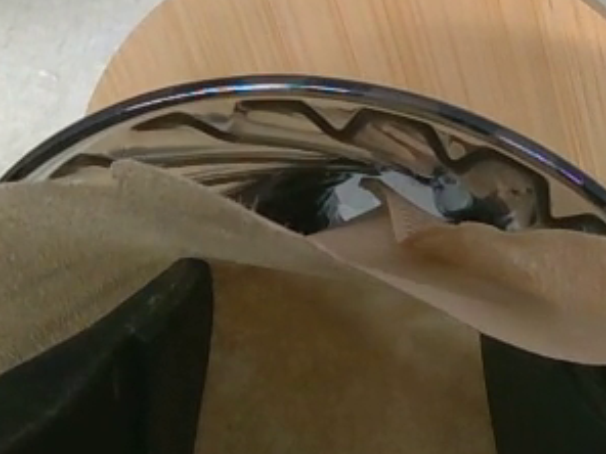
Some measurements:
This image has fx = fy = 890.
the coffee filter at (19, 273) camera depth: 113 mm
dist the dripper at (428, 27) to pixel (177, 221): 59 mm
camera-to-dripper at (428, 27) distance: 144 mm
